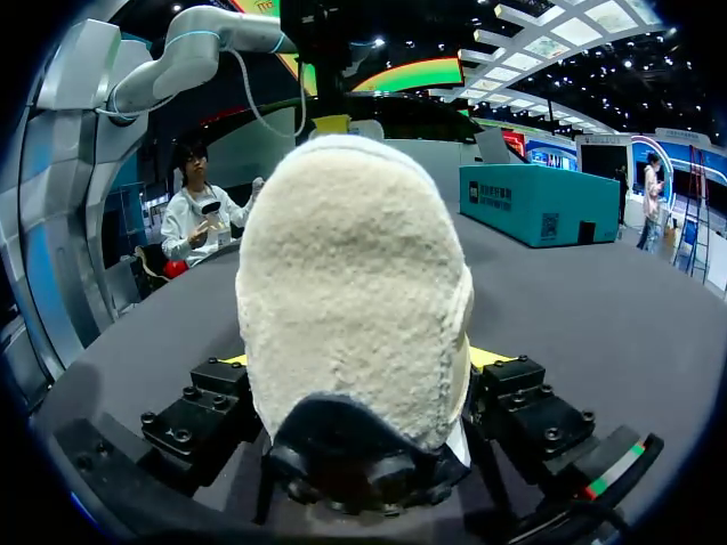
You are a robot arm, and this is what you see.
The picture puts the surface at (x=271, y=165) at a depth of 2.3 metres.
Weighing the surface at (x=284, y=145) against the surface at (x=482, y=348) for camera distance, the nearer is the surface at (x=482, y=348).
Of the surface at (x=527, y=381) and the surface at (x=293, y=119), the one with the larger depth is the surface at (x=293, y=119).
